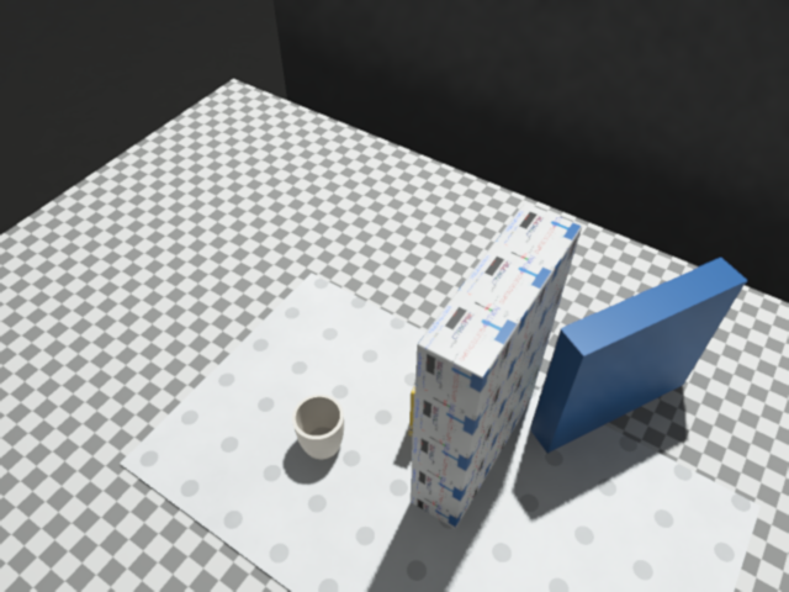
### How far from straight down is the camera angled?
40°

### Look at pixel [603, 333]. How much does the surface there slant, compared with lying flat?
0°

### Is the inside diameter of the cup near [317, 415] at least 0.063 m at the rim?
no

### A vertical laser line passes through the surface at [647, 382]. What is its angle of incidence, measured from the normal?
90°

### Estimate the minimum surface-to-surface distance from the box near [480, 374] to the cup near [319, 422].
0.083 m

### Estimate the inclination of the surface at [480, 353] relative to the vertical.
90°

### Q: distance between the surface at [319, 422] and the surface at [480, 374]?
0.296 m

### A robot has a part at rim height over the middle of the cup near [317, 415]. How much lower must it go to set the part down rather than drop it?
0.050 m

